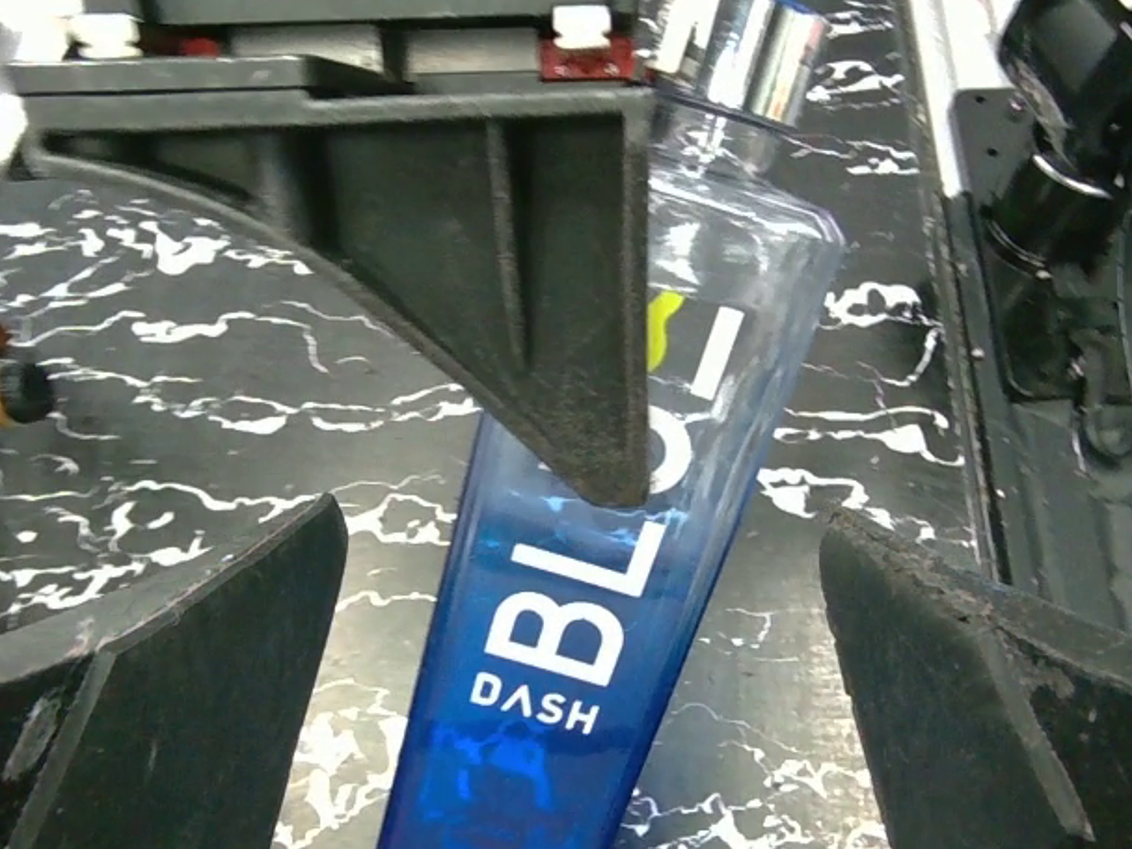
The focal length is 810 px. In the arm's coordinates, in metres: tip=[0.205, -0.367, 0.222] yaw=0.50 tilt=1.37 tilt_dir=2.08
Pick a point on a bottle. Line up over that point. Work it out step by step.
Bottle: pixel (578, 579)
Going straight down, the gripper lands at: (584, 562)
Offset right in the picture ≈ -0.001 m
Offset up in the picture ≈ -0.003 m
Picture right, in the arm's axes = (cos(yaw), sin(yaw)) = (cos(0.50), sin(0.50)) = (0.878, 0.479)
Picture up, in the arm's axes = (-sin(yaw), cos(yaw)) = (-0.479, 0.878)
Move = offset right · picture right + offset up · picture up = -0.001 · (0.878, 0.479) + (-0.003) · (-0.479, 0.878) = (0.001, -0.003) m
Goal = tip + move = (0.205, -0.367) + (0.001, -0.003) = (0.206, -0.370) m
Length of the move = √(0.001² + (-0.003)²) = 0.003 m
Lined up already (within 0.02 m)? 0.003 < 0.02, so yes
